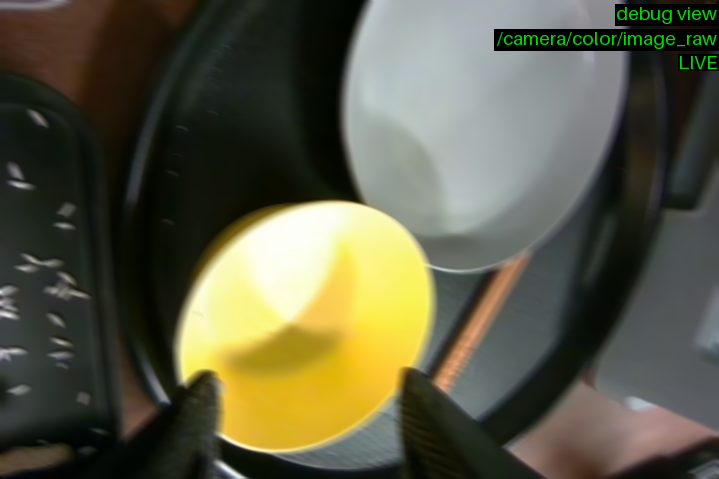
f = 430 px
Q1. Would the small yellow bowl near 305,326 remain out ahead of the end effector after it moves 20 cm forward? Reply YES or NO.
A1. NO

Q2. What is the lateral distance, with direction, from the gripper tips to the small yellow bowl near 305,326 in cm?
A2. Left: 0.2 cm

